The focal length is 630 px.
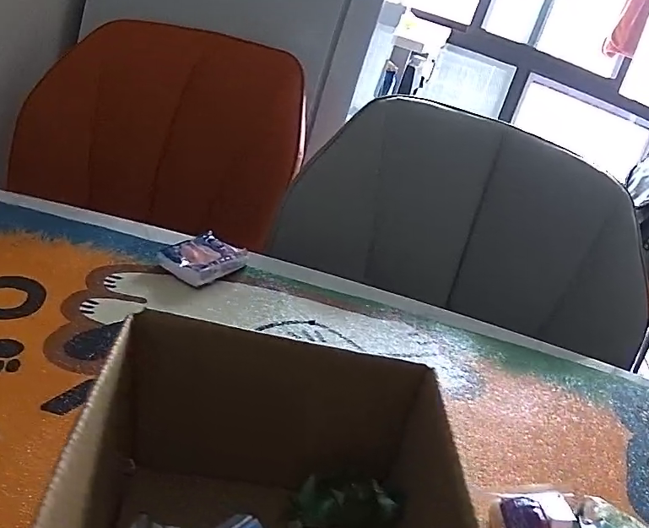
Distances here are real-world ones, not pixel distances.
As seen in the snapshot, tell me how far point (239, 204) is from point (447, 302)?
1.092 feet

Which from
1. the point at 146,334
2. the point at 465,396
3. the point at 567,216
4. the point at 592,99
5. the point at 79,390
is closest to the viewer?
the point at 146,334

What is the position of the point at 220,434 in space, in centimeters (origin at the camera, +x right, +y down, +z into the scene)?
(-5.7, 8.7, 32.1)

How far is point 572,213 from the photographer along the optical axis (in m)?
0.753

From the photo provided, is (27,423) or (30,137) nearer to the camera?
(27,423)

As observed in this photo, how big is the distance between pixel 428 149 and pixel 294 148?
20.3 cm

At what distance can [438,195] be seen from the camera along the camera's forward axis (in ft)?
2.562

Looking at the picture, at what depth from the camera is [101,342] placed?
436 mm

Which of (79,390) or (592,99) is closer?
(79,390)

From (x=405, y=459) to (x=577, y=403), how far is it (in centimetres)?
27.4

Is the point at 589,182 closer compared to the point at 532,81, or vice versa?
the point at 589,182

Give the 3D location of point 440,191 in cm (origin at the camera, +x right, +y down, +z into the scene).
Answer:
(14.2, -9.3, 78.2)

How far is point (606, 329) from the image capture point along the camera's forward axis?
711mm

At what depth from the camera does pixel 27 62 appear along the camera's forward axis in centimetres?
97.4

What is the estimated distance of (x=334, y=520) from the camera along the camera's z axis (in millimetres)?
284

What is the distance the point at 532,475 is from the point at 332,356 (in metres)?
0.200

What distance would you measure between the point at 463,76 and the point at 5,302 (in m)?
3.033

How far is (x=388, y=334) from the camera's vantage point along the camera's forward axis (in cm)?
54.2

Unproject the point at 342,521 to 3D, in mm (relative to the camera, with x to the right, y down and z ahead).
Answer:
(6, 123, 286)

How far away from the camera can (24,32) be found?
36.66 inches

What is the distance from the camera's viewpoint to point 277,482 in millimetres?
333

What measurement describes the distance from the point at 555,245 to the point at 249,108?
480mm

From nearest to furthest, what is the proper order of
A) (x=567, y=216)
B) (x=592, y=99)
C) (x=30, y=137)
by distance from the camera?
(x=567, y=216)
(x=30, y=137)
(x=592, y=99)
